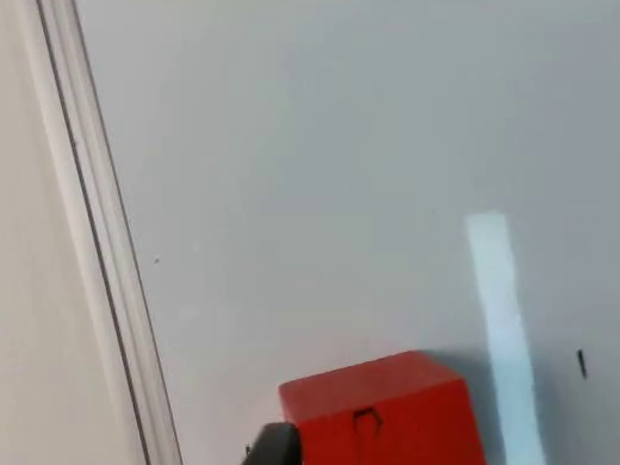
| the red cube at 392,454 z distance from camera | 7.9 inches |
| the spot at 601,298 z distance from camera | 10.9 inches |
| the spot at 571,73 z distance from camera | 11.1 inches |
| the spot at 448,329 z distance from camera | 10.4 inches |
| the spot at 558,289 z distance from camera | 10.8 inches |
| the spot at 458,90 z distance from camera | 10.8 inches |
